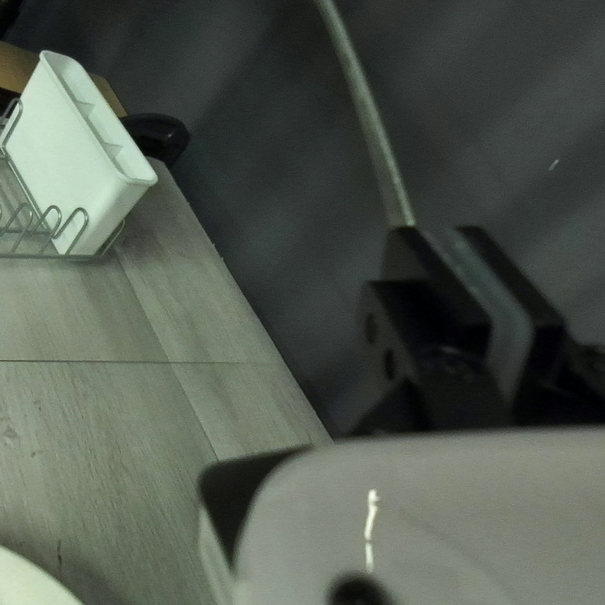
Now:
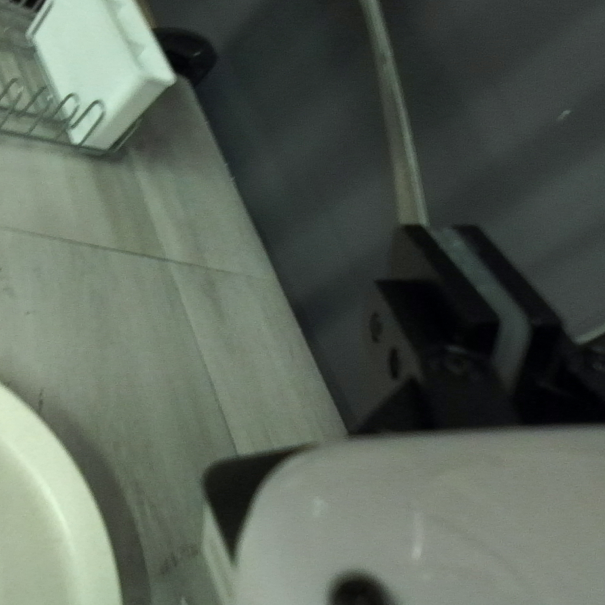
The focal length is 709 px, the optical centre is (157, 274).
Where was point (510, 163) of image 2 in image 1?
[508, 219]
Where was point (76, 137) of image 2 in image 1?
[61, 247]
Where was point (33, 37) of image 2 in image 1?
[4, 147]
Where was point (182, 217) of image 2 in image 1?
[179, 311]
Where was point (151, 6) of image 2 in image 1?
[118, 95]
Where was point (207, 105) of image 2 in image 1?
[186, 186]
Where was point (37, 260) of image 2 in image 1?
[36, 391]
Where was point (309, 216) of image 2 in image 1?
[307, 289]
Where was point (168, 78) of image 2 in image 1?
[150, 178]
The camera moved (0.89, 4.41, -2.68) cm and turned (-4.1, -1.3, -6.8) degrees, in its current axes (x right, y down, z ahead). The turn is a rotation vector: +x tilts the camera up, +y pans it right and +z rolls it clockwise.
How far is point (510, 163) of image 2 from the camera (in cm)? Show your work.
Match in image 1: (508, 219)
Lens distortion: small
With the camera's turn undone = (508, 219) rotated by (4.1, 1.3, 6.8) degrees = (538, 211)
Parallax in y = 211 - 163 = 48 px
Pixels from centre = 211 - 274 = -63 px
Depth = (focal length * move down - pixels from centre * move ahead) / parallax = (709 * 4.41 - (-63) * (-2.68)) / 48 = (3126.69 - 168.84) / 48 = 2957.85 / 48 = 61.6 cm
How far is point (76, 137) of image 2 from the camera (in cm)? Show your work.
Match in image 1: (61, 247)
Lens distortion: small
With the camera's turn undone = (61, 247) rotated by (4.1, 1.3, 6.8) degrees = (84, 186)
Parallax in y = 186 - 137 = 49 px
Pixels from centre = 186 - 274 = -88 px
Depth = (focal length * move down - pixels from centre * move ahead) / parallax = (709 * 4.41 - (-88) * (-2.68)) / 49 = (3126.69 - 235.84) / 49 = 2890.85 / 49 = 59.0 cm
